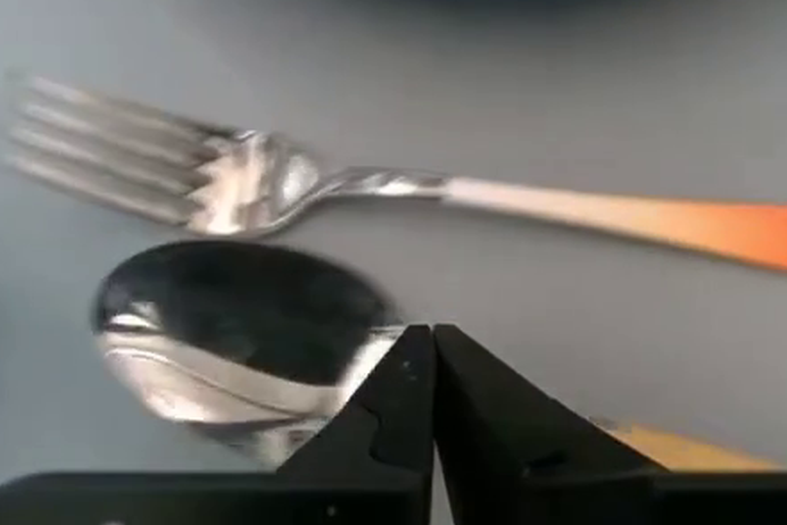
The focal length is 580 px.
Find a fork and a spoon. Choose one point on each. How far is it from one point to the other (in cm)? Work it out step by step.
Fork: at (411, 190), depth ≈ 12.6 cm
Spoon: at (234, 341), depth ≈ 11.2 cm
Difference across the image ≈ 4.7 cm
Depth difference = 12.6 - 11.2 = 1.4 cm
Straight-line distance = √(difference across the image² + depth difference²) = √(4.7² + 1.4²) = 4.9 cm
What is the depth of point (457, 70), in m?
0.134
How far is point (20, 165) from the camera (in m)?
0.139
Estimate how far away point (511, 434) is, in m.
0.065
